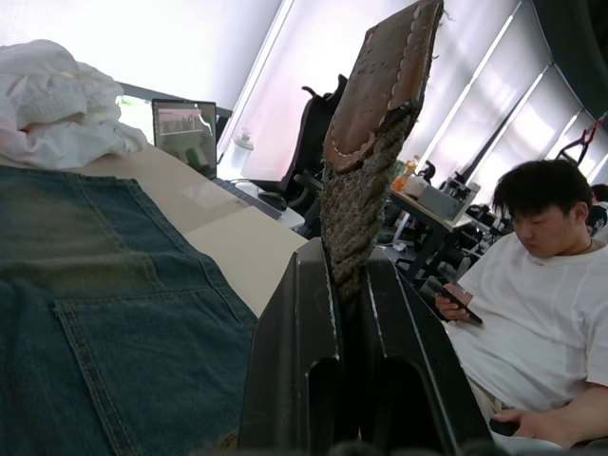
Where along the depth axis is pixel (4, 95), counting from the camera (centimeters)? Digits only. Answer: 42.0
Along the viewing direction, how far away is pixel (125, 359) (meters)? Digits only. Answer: 0.272
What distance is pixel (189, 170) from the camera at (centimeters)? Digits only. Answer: 70.4
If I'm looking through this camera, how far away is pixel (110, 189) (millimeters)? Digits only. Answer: 474
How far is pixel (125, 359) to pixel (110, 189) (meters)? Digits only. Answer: 0.275
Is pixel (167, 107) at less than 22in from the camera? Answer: nope
